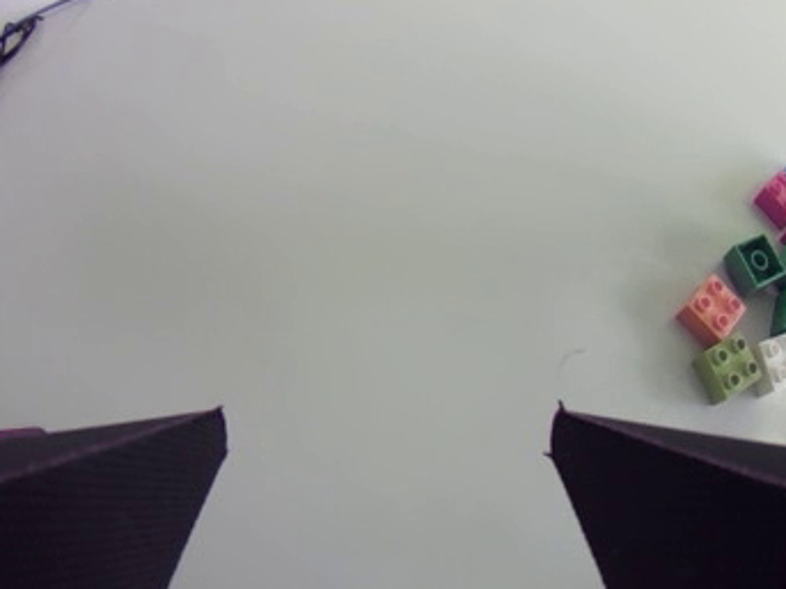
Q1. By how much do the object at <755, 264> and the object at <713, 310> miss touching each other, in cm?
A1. 1.4 cm

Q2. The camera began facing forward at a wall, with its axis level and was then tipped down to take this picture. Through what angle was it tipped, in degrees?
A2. 66°

